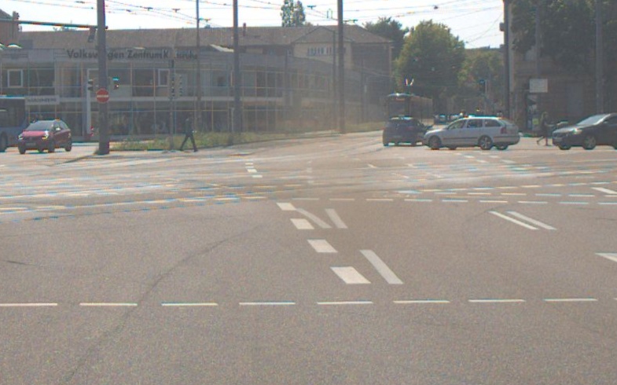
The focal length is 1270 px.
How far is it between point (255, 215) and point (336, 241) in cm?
337

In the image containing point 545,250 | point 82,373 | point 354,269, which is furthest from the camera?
point 545,250

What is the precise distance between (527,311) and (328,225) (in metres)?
8.09

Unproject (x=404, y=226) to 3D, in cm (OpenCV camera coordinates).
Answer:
(139, 47, 1889)

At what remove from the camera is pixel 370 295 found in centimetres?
1160

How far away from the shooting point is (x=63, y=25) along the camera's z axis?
180 ft

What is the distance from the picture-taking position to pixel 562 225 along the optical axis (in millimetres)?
19151

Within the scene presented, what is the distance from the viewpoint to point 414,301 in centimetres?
1144

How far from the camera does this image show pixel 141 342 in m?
9.07

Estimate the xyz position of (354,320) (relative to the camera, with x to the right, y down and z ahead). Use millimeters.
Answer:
(355, 975, 10275)

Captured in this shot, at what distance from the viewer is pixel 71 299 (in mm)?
11267

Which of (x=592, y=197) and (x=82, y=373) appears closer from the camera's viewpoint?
(x=82, y=373)

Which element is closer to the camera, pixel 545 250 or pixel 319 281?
pixel 319 281

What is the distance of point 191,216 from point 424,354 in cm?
1141

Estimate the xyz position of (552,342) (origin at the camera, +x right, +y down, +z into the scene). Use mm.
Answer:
(1728, 1007, 9306)

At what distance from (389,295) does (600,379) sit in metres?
3.89

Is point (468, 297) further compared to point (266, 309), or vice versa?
point (468, 297)

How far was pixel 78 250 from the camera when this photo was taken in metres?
15.3

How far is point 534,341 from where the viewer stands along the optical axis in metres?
9.40

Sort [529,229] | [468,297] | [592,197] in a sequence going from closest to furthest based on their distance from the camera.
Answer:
[468,297] → [529,229] → [592,197]

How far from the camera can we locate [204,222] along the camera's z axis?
1895 centimetres

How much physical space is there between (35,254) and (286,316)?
5.29 meters

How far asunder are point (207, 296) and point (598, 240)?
24.5 ft
